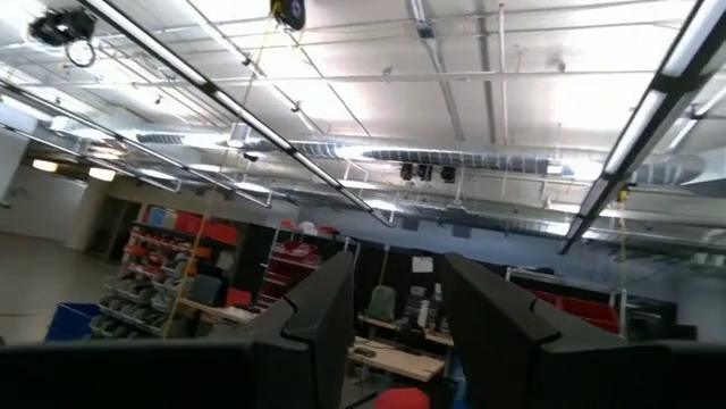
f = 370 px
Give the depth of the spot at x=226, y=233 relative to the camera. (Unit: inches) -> 118.2 inches
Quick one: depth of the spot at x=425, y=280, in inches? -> 187.5 inches
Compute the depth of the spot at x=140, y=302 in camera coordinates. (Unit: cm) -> 280.4 centimeters
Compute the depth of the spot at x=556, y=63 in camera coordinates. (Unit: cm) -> 243.0 centimeters
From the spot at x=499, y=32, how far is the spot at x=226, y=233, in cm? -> 246.9 centimeters
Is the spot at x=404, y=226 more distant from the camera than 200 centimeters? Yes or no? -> yes
